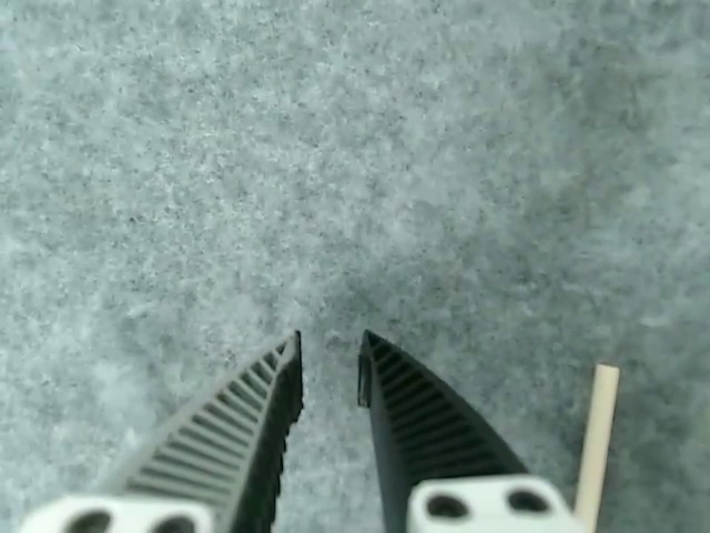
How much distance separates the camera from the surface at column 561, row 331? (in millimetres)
139 millimetres.
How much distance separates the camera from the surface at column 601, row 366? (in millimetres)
136 millimetres.
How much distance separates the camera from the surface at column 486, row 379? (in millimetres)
140 millimetres.
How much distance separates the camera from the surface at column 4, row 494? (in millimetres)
152 millimetres.
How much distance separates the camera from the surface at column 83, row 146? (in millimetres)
152 millimetres.
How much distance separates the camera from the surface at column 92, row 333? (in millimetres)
151 millimetres.
